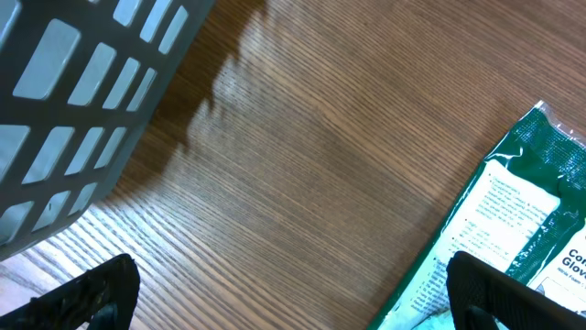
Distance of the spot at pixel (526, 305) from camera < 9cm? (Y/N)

Y

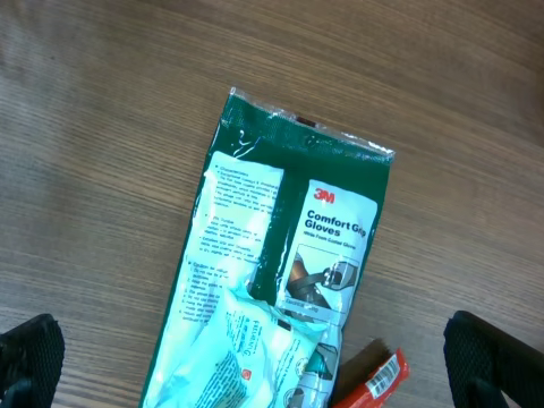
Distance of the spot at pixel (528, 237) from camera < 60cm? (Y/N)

Y

